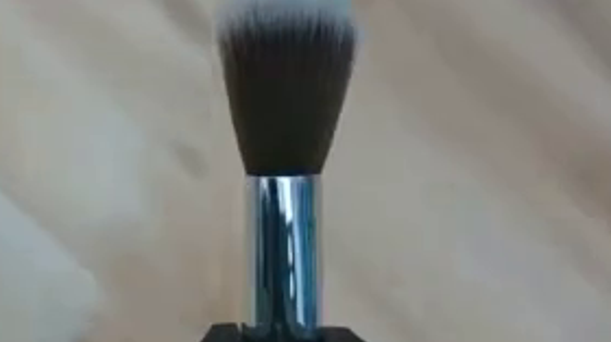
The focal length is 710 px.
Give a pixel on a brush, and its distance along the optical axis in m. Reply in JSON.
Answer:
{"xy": [286, 66], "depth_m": 0.094}

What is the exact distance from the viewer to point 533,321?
0.24 metres

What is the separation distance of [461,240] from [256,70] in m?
0.16

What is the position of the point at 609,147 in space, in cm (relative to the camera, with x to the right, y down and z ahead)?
(10.6, -0.8, 26.6)

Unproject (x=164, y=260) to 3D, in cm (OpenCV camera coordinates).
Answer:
(-4.2, 2.6, 20.4)

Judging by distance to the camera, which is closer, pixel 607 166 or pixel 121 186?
pixel 121 186

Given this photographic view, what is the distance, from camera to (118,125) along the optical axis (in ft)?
0.69

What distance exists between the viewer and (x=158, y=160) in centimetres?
21.1

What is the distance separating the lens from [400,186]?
0.23 m

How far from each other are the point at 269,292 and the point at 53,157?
12.7cm

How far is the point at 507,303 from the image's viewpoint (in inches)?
9.39

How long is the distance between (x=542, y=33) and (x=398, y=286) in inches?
4.27

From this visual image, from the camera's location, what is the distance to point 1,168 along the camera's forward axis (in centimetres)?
19.5

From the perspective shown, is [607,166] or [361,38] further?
[607,166]

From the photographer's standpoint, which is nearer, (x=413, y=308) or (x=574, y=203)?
(x=413, y=308)

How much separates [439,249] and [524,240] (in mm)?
32

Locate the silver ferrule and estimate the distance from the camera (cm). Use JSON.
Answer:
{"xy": [280, 303], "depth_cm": 9.5}

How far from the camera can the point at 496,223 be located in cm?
24.4

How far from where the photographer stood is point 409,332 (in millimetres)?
225
